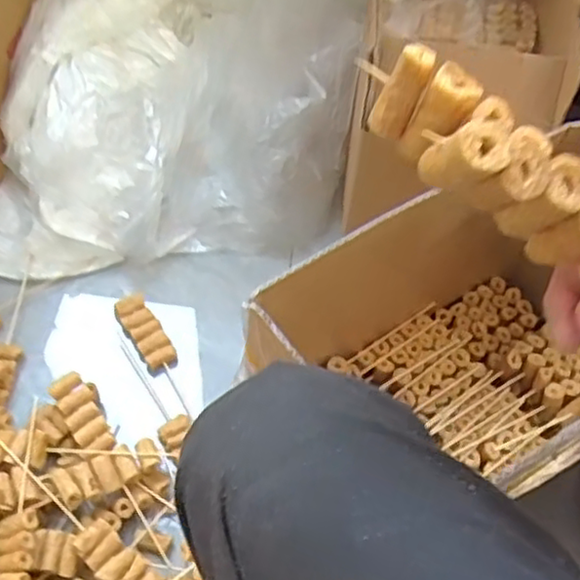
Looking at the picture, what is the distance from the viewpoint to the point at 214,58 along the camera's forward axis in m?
0.82

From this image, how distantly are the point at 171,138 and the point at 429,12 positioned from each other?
0.34 metres

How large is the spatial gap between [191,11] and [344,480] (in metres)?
0.88

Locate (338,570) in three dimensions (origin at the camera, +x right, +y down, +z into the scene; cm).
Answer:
(1.9, 11.1, 27.0)

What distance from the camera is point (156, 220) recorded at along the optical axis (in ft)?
2.79

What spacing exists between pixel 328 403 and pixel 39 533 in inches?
18.44

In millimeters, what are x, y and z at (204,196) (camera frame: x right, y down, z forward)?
(-119, -130, 957)

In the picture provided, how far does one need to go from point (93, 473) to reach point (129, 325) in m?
0.20

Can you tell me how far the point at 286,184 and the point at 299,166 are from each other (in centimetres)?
2.9

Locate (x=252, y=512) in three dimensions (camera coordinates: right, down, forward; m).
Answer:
(-0.015, 0.092, 0.282)

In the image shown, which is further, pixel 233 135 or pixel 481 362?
pixel 233 135

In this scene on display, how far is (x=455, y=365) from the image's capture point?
0.72 metres

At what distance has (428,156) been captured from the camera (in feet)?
0.85

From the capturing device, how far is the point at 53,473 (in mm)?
697

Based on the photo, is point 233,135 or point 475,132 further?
point 233,135

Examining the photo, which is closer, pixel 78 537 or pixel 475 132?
pixel 475 132

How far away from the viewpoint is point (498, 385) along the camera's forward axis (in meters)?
0.72

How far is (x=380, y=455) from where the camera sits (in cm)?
30.2

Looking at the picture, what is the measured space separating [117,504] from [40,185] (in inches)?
14.77

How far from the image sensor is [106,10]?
90.4 centimetres

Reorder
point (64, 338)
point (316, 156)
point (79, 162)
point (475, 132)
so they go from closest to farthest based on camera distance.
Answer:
point (475, 132)
point (79, 162)
point (316, 156)
point (64, 338)

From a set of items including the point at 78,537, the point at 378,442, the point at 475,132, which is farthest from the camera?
the point at 78,537

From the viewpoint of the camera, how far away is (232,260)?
89.7 cm
